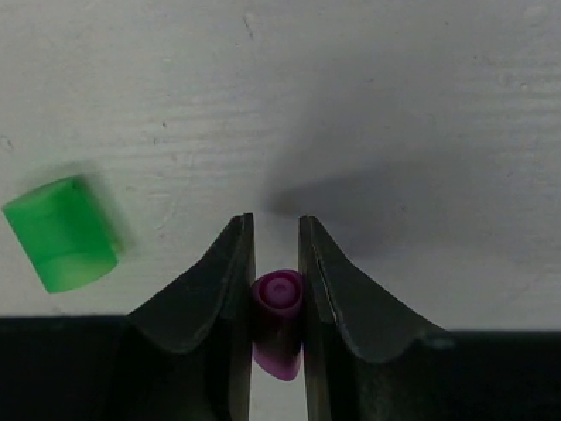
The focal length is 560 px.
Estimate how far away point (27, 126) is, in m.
0.168
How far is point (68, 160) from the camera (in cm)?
16.9
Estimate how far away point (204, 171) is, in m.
0.159
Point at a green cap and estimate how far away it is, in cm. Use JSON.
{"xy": [61, 226], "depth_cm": 16.6}
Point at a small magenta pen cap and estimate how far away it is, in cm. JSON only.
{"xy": [277, 294], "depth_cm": 11.5}
